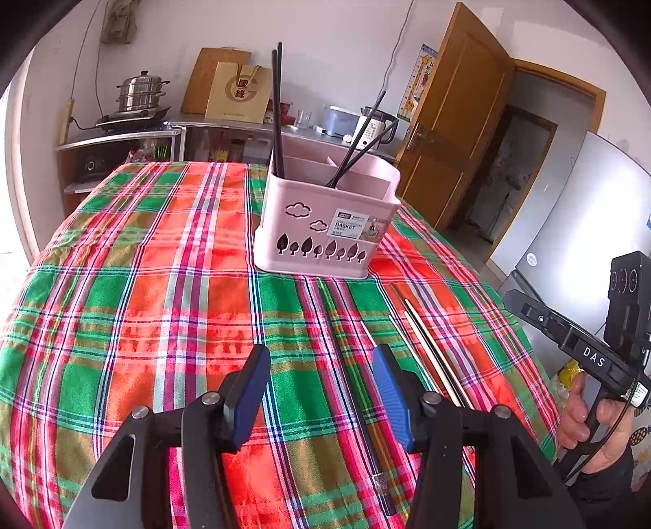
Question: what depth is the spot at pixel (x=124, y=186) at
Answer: about 33.0 cm

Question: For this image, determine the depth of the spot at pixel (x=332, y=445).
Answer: about 16.0 cm

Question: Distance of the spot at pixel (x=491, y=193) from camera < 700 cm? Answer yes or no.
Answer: yes

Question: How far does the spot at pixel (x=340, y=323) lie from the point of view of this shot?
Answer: about 25.4 cm

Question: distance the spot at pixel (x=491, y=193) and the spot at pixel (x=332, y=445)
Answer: about 404.6 cm

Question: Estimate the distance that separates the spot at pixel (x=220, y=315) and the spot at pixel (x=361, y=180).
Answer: about 21.8 cm

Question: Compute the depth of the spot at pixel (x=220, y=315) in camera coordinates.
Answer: about 21.8 cm

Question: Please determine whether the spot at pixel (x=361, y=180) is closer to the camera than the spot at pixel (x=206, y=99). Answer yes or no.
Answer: yes

